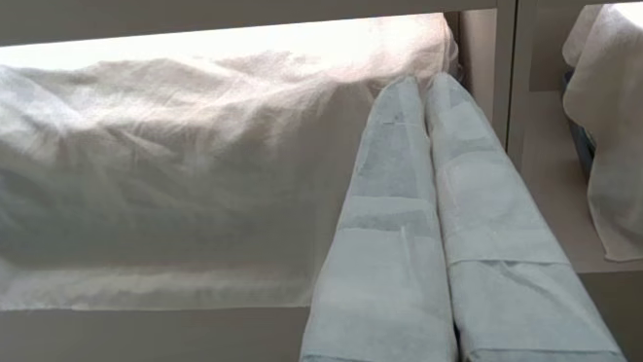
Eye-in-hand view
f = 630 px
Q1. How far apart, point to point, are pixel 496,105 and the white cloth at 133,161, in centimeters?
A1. Estimated: 45.7 cm.

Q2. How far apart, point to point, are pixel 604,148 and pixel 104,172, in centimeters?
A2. Estimated: 63.9 cm.

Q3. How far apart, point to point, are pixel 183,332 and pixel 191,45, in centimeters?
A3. Estimated: 39.3 cm.

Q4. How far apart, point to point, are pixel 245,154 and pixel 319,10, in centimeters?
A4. Estimated: 30.2 cm.

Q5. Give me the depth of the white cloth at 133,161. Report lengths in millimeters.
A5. Maybe 799 mm.

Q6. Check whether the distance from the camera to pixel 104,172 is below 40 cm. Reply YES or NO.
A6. NO

